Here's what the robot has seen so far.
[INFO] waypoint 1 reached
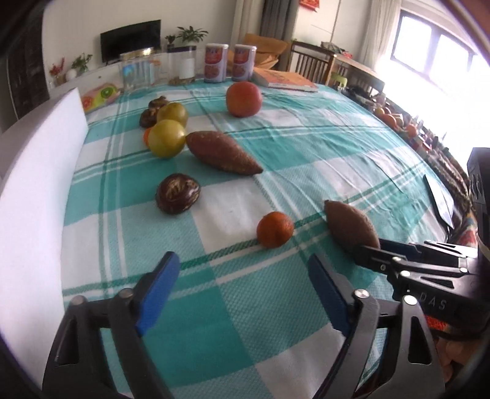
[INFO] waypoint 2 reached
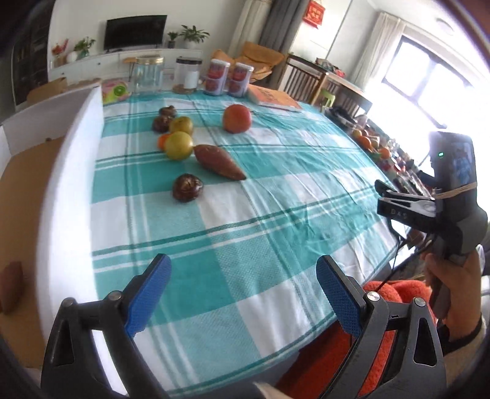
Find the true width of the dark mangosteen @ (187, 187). Around 4.1 cm.
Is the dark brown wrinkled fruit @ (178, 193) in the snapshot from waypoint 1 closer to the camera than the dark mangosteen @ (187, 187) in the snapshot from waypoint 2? Yes.
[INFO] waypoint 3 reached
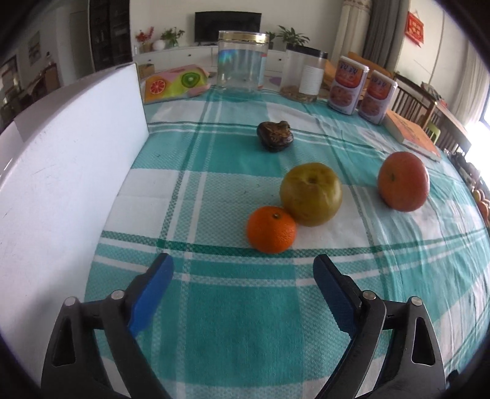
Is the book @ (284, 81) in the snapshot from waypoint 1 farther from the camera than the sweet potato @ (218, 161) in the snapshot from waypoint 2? Yes.
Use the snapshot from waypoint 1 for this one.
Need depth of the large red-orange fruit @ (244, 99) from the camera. Around 28.5 cm.
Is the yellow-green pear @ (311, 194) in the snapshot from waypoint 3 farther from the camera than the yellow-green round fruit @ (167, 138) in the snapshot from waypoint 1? No.
